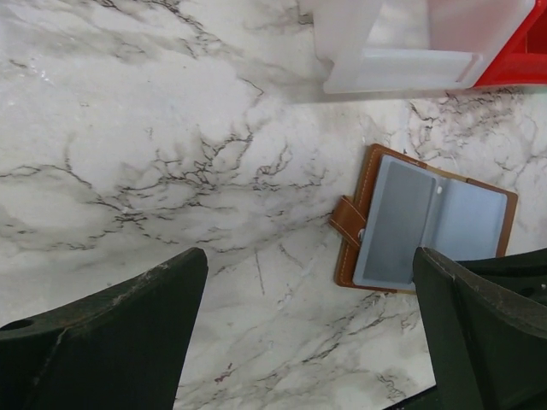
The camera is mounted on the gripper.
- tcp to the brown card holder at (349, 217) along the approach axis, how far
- roughly 7.5 cm
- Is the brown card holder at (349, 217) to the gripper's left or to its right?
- right
